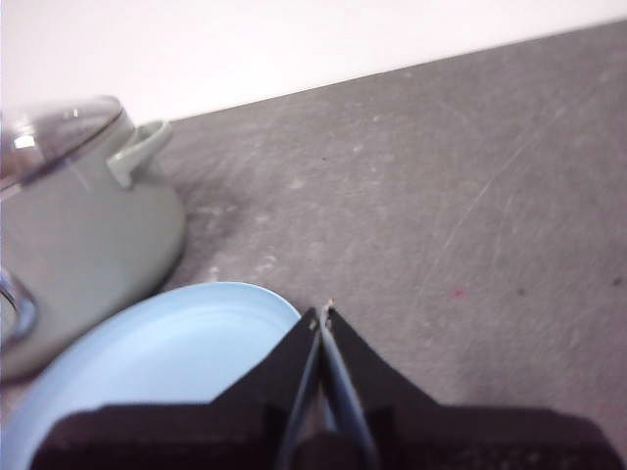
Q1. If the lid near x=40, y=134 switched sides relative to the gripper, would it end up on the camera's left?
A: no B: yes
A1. A

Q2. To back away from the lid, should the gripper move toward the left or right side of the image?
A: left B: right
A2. B

